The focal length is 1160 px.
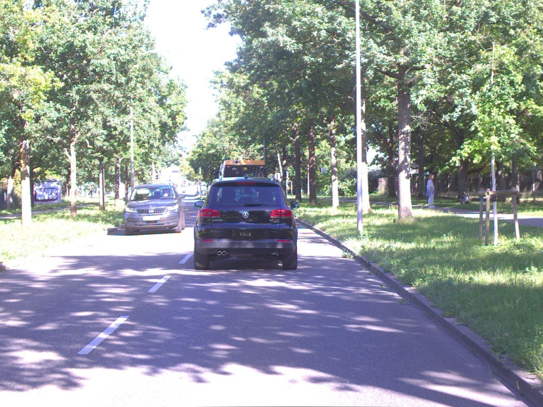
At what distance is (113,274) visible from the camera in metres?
20.1

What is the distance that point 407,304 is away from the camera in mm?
14922

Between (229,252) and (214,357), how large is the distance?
30.6 feet

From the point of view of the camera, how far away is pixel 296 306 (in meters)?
14.7

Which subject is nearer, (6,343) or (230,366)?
(230,366)

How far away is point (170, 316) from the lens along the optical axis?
13386 mm

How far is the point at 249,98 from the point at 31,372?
61260 millimetres

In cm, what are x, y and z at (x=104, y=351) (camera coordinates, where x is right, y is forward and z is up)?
(-152, 1066, -135)

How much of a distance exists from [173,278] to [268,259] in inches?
82.6

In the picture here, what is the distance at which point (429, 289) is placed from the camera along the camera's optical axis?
51.2 ft

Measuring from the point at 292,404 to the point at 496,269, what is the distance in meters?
10.3

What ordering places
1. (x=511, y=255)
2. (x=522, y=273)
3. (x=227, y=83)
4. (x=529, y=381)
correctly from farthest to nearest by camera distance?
1. (x=227, y=83)
2. (x=511, y=255)
3. (x=522, y=273)
4. (x=529, y=381)

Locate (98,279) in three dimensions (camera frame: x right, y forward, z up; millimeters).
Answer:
(-2880, 19364, -1252)

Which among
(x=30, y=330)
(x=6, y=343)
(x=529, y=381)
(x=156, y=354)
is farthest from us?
(x=30, y=330)

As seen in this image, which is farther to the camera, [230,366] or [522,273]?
[522,273]

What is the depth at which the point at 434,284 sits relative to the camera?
15617 millimetres

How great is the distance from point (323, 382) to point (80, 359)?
93.8 inches

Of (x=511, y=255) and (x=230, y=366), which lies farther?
(x=511, y=255)

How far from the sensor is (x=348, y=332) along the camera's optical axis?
40.2 feet

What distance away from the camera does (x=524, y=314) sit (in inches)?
444

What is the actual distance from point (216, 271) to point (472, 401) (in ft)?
39.8

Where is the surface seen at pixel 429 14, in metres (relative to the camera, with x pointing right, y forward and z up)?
(4.25, 31.25, 5.06)

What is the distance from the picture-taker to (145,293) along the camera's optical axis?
1623cm
